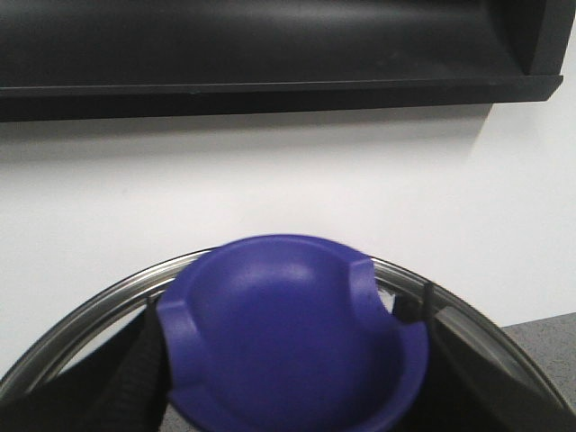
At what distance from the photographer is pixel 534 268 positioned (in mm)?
546

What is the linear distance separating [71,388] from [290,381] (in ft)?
0.16

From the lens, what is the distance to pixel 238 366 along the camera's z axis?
103 millimetres

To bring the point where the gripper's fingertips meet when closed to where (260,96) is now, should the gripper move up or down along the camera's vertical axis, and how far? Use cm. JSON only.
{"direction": "up", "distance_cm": 10.8}

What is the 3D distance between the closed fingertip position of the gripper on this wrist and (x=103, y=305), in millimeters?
82

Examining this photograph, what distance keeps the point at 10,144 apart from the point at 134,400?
342mm

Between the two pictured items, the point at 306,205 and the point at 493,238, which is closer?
the point at 306,205

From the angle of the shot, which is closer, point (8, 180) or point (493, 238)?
point (8, 180)

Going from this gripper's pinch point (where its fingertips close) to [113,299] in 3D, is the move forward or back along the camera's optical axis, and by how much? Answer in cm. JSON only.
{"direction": "forward", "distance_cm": 4.9}

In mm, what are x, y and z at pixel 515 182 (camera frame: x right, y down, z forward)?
(253, -18, 500)

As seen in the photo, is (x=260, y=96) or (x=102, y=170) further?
(x=102, y=170)

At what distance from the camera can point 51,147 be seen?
0.36 meters

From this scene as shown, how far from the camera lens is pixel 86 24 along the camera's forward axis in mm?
311

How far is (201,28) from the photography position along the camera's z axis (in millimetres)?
335

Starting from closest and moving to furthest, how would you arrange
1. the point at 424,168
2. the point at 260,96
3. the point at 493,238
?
the point at 260,96
the point at 424,168
the point at 493,238

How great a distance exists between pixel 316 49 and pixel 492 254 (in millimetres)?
325

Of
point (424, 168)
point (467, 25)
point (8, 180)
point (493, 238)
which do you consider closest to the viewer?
point (8, 180)

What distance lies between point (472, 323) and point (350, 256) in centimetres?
7.0

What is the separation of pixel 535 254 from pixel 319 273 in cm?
50.8

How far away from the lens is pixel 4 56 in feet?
0.95

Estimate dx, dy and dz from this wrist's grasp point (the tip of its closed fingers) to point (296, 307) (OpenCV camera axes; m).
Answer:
(0.003, -0.004, 0.001)

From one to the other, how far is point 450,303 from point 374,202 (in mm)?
298

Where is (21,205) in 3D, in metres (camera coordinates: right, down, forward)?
(-0.219, 0.006, 0.367)

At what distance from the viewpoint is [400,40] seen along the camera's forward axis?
0.39 meters

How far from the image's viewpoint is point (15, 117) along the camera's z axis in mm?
288

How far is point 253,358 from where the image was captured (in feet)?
0.35

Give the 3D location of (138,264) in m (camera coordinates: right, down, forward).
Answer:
(-0.138, 0.061, 0.410)
